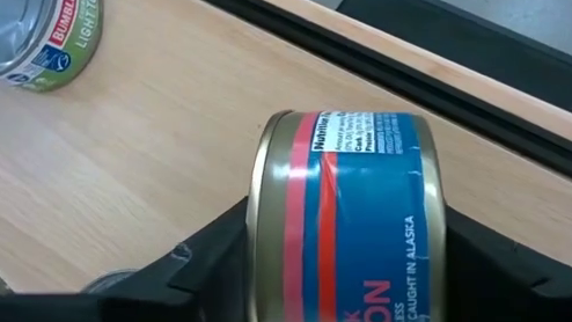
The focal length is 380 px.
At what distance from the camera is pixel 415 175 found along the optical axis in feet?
0.287

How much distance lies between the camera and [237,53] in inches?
7.92

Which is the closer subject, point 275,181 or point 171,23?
point 275,181

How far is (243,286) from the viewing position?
0.087 m

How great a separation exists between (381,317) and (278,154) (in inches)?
1.76

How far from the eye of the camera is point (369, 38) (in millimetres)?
306

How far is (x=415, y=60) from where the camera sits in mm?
293

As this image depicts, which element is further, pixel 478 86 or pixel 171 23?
pixel 478 86

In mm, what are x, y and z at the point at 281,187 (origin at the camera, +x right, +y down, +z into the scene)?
(-1, 6, 92)

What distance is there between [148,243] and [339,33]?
21.3 centimetres

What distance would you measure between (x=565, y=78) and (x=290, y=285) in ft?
2.156

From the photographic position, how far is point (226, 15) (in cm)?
20.7

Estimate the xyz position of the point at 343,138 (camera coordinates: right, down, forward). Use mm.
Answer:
(15, -6, 98)

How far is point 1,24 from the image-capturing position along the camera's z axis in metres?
0.222

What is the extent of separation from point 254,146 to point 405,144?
10.7 cm

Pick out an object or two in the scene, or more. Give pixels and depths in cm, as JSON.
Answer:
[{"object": "salmon can", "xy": [345, 236], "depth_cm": 8.4}]

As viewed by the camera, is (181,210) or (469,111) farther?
(469,111)

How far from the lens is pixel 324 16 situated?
0.316 meters
